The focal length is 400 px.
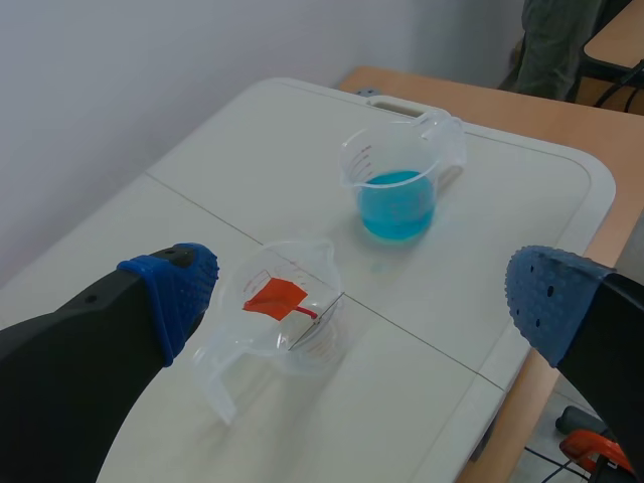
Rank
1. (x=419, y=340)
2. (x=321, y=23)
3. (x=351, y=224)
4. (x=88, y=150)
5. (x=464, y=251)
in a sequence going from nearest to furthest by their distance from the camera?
(x=419, y=340) → (x=464, y=251) → (x=351, y=224) → (x=88, y=150) → (x=321, y=23)

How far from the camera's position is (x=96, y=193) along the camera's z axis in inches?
26.57

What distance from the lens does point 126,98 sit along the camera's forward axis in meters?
0.653

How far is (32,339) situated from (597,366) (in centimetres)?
10.6

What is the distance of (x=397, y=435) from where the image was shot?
292 mm

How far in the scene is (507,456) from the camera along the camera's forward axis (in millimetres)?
450

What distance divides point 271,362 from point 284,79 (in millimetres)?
485

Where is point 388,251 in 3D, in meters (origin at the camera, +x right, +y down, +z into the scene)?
(0.063, 0.002, 0.394)

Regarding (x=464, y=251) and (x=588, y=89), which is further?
(x=588, y=89)

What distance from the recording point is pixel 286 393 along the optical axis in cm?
33.2

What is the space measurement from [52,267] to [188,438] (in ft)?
1.067

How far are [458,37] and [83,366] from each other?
167.0 cm

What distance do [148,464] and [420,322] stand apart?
25.4 centimetres

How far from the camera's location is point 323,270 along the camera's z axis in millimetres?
398

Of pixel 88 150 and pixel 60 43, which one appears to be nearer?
pixel 60 43

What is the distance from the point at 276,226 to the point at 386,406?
0.231 m

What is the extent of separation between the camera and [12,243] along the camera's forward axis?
60.7 centimetres

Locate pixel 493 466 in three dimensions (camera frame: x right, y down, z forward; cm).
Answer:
(19.2, 24.8, 44.7)

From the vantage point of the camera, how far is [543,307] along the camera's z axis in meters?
0.096

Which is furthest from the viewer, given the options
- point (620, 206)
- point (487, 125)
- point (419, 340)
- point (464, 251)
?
point (487, 125)

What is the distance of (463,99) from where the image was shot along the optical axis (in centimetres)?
85.5

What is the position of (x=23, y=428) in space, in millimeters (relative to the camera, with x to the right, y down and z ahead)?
(-47, 28, 61)

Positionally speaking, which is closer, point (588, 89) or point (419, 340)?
point (419, 340)
